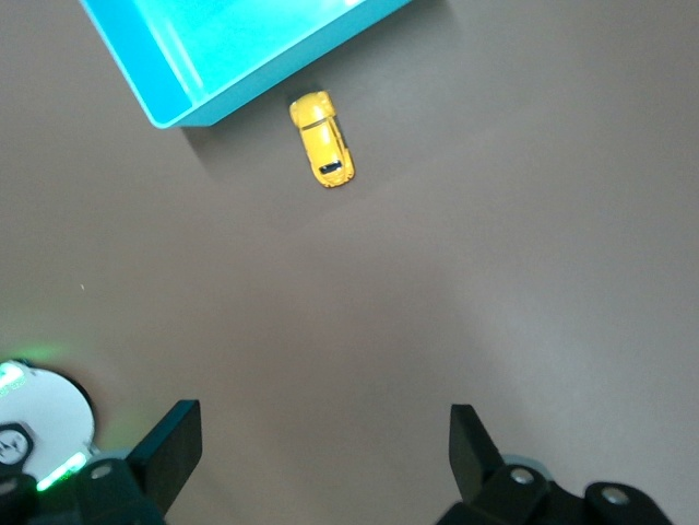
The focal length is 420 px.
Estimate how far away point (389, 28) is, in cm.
46.8
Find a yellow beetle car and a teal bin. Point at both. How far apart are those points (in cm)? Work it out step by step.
Yellow beetle car: pixel (311, 112), depth ≈ 46.6 cm
Teal bin: pixel (194, 59), depth ≈ 49.9 cm
Gap in the image plane ≈ 16.1 cm
Depth gap = 49.9 − 46.6 = 3.3 cm
Distance = √(gap in the image plane² + depth gap²) = √(16.1² + 3.3²) = 16.4 cm
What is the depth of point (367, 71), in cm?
48.1
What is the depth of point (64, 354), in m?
0.610
